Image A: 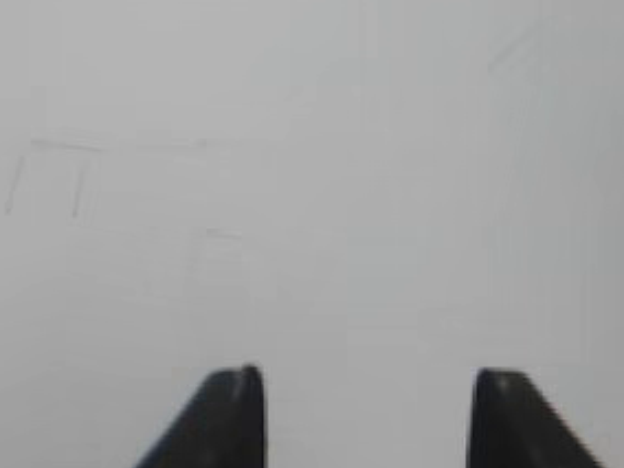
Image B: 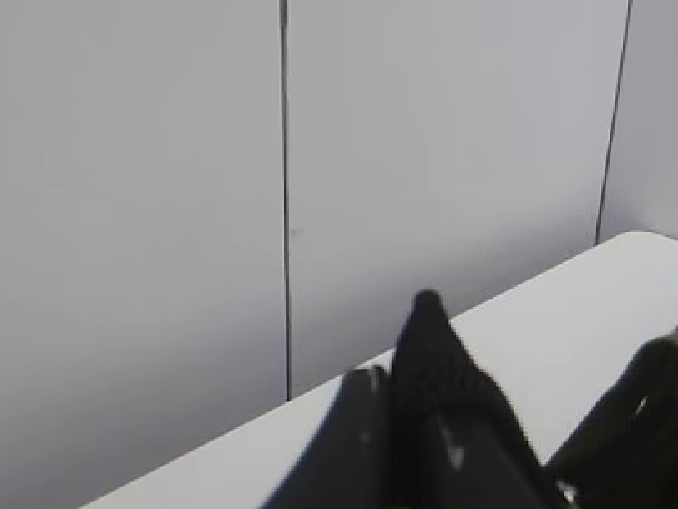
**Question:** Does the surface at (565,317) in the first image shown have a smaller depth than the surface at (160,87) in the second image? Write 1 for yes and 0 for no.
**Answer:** 1

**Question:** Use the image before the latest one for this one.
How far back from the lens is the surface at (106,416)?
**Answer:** Roughly 33.4 centimeters

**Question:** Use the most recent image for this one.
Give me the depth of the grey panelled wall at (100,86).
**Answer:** Roughly 47.4 centimeters

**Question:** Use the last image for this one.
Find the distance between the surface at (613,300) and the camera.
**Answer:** Roughly 69.6 centimeters

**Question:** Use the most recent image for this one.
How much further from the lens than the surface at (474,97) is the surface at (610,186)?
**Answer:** Roughly 21.6 centimeters

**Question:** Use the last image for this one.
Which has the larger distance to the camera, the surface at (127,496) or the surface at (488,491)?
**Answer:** The surface at (127,496)

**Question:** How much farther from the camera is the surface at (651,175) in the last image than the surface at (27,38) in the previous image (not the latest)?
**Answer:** 43.8 centimeters

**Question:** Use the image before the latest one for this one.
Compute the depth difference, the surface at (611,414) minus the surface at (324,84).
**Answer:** Roughly -8.0 centimeters

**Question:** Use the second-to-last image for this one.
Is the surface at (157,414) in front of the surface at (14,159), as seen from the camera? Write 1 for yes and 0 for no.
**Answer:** 1

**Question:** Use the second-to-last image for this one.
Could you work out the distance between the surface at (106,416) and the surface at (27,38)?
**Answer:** Roughly 17.2 centimeters

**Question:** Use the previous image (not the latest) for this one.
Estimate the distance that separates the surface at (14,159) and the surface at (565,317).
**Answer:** Roughly 20.4 centimeters

